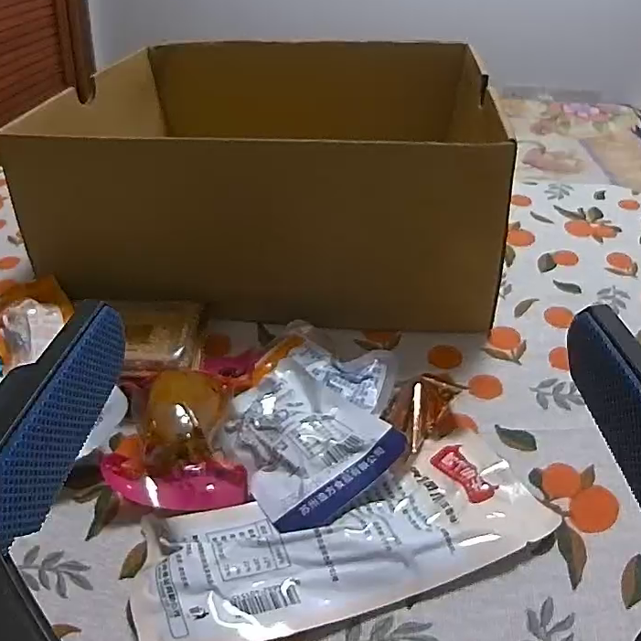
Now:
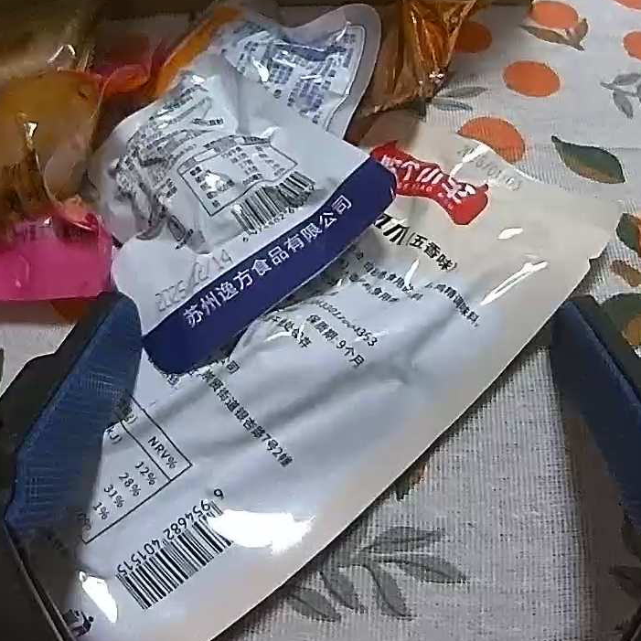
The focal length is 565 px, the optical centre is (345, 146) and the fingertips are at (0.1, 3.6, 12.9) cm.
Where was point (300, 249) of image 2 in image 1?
[359, 474]
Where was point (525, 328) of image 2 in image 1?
[479, 562]
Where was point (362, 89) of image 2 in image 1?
[384, 401]
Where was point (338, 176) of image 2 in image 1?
[376, 437]
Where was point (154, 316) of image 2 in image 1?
[280, 511]
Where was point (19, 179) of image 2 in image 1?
[190, 442]
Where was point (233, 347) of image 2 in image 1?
[331, 523]
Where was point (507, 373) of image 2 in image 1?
[468, 578]
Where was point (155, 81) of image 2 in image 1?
[252, 376]
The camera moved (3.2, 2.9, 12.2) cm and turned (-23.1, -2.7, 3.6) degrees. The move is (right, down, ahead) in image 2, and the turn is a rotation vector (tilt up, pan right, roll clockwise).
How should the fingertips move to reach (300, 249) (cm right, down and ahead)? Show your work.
In image 1: (359, 474)
Lens distortion: too large to triangulate
Depth by eye ≈ 12.1 cm
Right of the camera = (x - centre x) * depth / focal length = (300 - 345) * 12.1 / 565 = -1.0 cm
Down from the camera = (y - centre y) * depth / focal length = (249 - 146) * 12.1 / 565 = 2.2 cm
Offset = (right, down, depth) - fingertips = (-1.0, 2.2, 12.1) - (0.1, 3.6, 12.9) = (-1.1, -1.4, -0.8) cm
Between the fingers? maybe
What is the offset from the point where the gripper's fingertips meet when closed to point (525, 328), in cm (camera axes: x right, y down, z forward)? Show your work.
In image 1: (479, 562)
Lens distortion: too large to triangulate
Depth by eye ≈ 11.2 cm
Right of the camera ≈ 3.9 cm
Down from the camera ≈ 3.9 cm
Offset = (right, down, depth) - fingertips = (3.9, 3.9, 11.2) - (0.1, 3.6, 12.9) = (3.8, 0.3, -1.7) cm
Between the fingers? maybe
